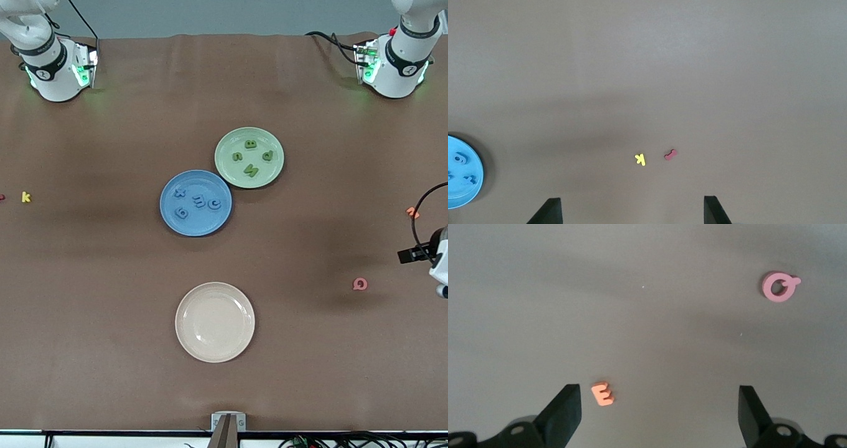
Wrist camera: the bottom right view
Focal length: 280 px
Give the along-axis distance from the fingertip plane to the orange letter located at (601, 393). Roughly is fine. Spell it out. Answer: One hundred ninety millimetres
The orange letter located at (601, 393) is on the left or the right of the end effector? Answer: Left
